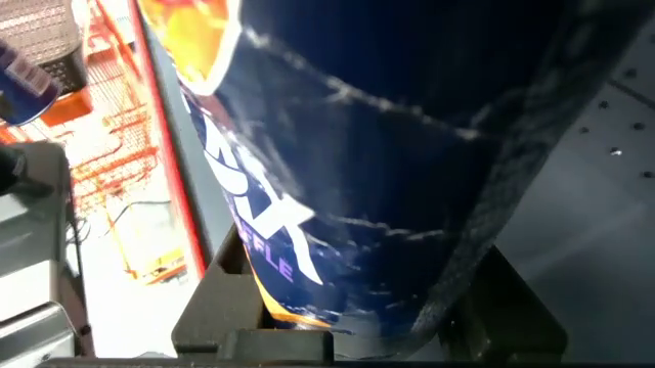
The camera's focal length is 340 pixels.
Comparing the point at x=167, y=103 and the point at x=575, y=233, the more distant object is the point at x=167, y=103.
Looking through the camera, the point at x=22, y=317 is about 321 millimetres away.
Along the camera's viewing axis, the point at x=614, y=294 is 205 millimetres out.
